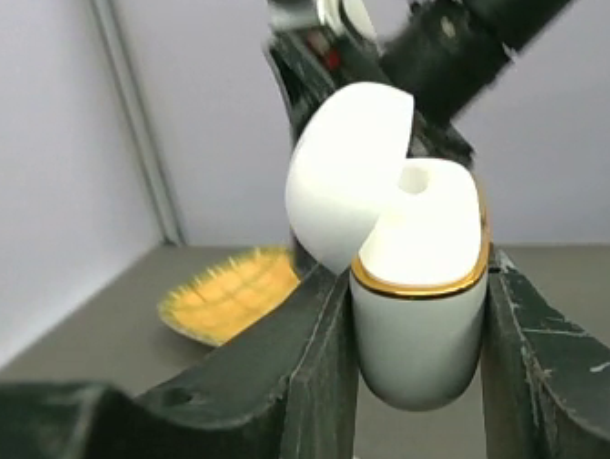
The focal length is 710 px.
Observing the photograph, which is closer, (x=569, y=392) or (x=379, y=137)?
(x=569, y=392)

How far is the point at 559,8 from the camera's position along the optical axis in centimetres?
34.8

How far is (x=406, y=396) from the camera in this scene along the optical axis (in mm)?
116

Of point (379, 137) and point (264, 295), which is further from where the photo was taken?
point (264, 295)

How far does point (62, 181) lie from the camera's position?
0.910m

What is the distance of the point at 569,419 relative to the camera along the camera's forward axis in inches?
2.44

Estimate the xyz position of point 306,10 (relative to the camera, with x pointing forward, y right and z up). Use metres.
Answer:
(0.399, 0.001, 0.124)

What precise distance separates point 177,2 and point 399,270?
0.865 metres

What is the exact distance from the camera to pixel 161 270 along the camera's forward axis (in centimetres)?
93.5

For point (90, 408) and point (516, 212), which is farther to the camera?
point (516, 212)

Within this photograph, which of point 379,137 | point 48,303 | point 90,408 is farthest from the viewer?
point 48,303

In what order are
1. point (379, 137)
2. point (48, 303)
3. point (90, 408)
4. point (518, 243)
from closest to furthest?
point (90, 408) → point (379, 137) → point (518, 243) → point (48, 303)

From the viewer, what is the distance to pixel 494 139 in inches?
31.70

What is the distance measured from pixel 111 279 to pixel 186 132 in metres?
0.215

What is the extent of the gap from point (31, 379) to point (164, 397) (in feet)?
2.449

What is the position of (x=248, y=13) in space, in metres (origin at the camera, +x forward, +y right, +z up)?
(0.871, -0.068, 0.264)

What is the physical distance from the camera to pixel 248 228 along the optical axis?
101.7cm

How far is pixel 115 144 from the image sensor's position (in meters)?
0.986

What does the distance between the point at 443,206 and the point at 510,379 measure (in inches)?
1.59

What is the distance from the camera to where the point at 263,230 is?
3.306ft

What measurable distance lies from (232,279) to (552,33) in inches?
17.43

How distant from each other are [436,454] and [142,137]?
64.4cm

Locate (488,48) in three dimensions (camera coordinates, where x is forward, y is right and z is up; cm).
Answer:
(35.4, 9.5, 9.4)
